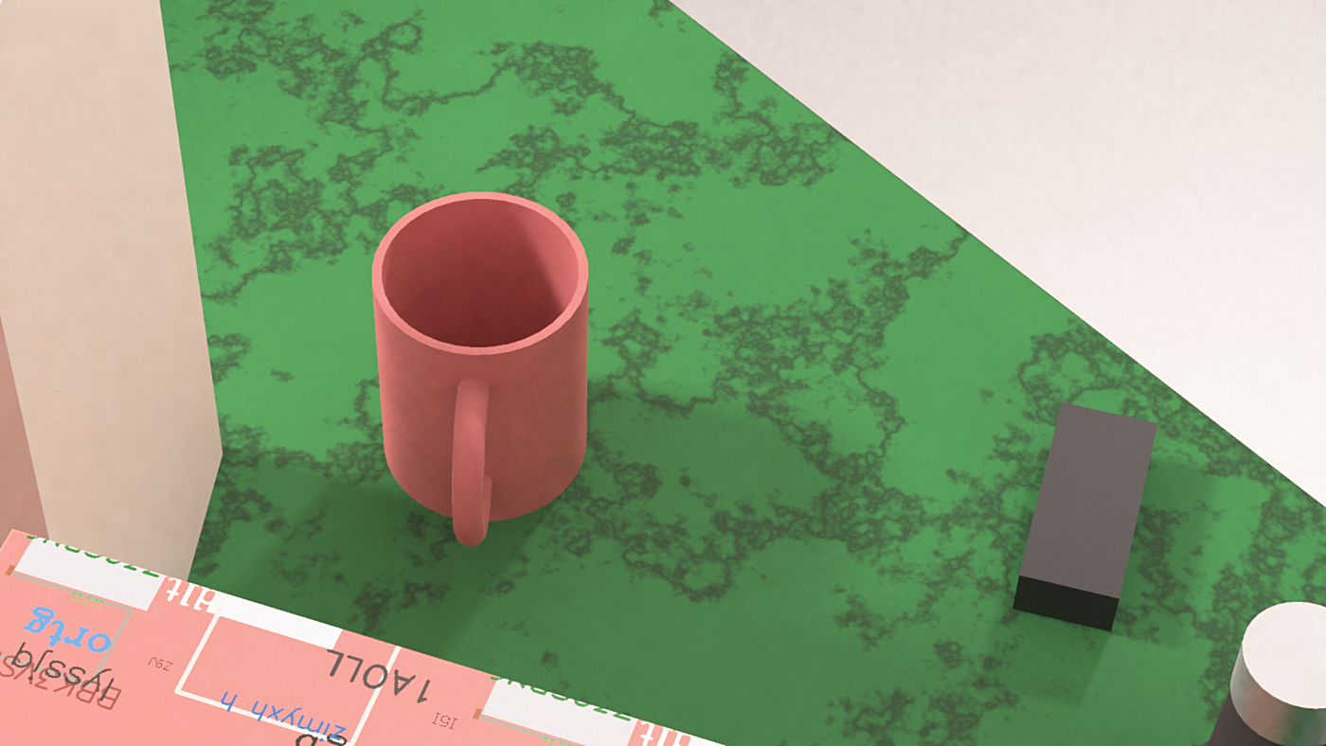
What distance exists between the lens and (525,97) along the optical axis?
1.146 meters

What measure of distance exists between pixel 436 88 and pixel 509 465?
0.205m

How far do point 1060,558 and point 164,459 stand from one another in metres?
0.290

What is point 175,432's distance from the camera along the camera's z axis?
959 mm

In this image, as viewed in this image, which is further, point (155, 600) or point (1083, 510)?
point (1083, 510)

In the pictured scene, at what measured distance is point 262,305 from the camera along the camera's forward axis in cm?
107.8

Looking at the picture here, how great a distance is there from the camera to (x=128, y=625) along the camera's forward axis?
630 millimetres

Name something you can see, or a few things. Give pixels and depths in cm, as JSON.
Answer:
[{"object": "block", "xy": [1085, 517], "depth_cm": 100.5}]

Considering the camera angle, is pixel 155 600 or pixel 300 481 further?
pixel 300 481

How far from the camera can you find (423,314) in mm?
1028

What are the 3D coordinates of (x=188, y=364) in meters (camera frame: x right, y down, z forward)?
(-0.150, -0.003, 0.966)

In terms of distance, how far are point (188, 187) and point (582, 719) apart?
1.759 ft

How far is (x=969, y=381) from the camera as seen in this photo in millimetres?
1065

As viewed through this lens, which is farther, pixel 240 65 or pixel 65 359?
pixel 240 65

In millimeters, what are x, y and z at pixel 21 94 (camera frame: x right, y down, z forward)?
(-156, -68, 743)

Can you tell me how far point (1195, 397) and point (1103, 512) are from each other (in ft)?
4.166

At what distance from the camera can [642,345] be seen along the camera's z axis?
1.071 metres

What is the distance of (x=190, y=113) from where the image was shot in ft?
3.729
